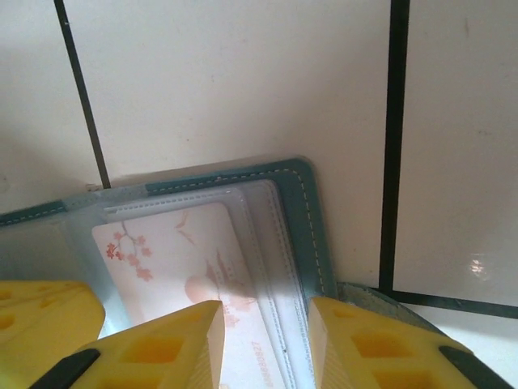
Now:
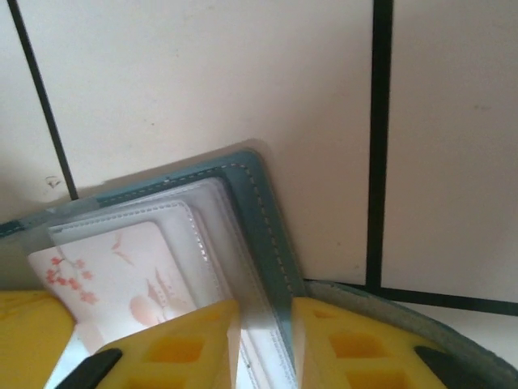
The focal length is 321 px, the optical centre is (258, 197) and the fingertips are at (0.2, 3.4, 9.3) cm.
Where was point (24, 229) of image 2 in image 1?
[68, 210]
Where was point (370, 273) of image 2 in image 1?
[382, 277]
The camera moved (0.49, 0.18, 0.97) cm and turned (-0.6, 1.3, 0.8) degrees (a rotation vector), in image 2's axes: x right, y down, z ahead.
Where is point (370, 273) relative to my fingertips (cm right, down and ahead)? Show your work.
Same point in image 1: (382, 277)
Lens distortion: small
Corrected for the turn = (382, 277) rotated by (0.6, -1.3, -0.8) degrees = (374, 271)
Parallax in x = 374 − 370 = 4 px, too small to triangulate
Depth by eye ≈ 8.5 cm
Right of the camera = (x − centre x) × depth ÷ focal length = (370 − 258) × 8.5 ÷ 321 = 3.0 cm
Down from the camera = (y − centre y) × depth ÷ focal length = (273 − 197) × 8.5 ÷ 321 = 2.0 cm
From the fingertips = (right, down, depth) − fingertips = (3.0, 2.0, 8.5) − (0.2, 3.4, 9.3) = (2.8, -1.4, -0.8) cm
Between the fingers? maybe
